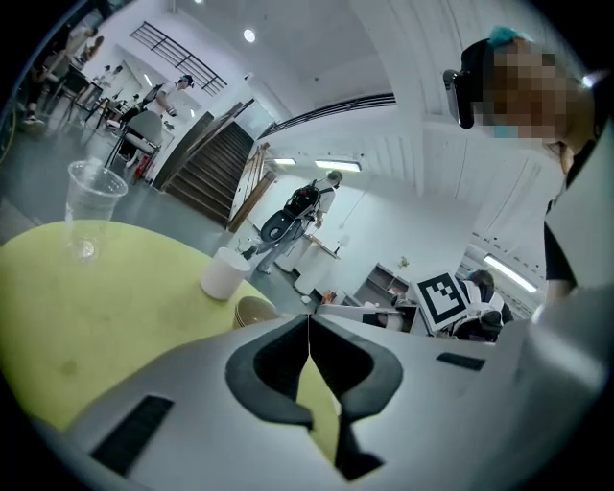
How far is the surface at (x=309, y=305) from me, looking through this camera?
1.84 m.
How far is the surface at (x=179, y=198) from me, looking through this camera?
1.75 m.
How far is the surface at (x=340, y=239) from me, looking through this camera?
2.18 m.
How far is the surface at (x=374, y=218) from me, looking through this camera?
2.28 m.
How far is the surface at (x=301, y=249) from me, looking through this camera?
2.53 m.
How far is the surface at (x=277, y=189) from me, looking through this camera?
4.53 m.
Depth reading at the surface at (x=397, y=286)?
1.65 m.
